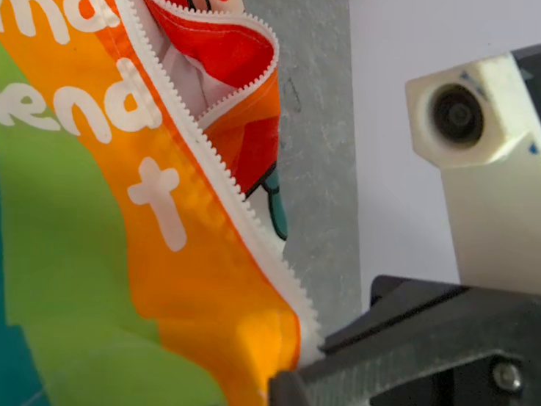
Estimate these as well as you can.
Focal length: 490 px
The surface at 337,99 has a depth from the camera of 67.9 centimetres.
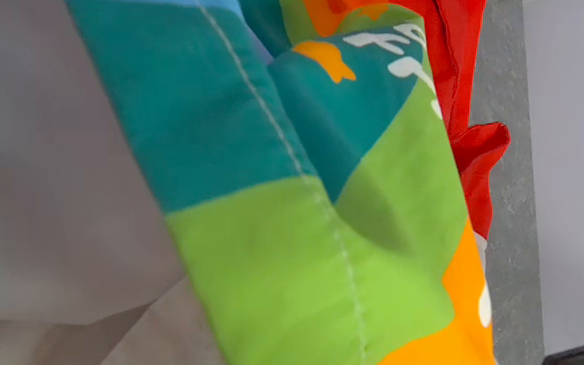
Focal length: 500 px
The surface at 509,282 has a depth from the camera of 52.6 centimetres.
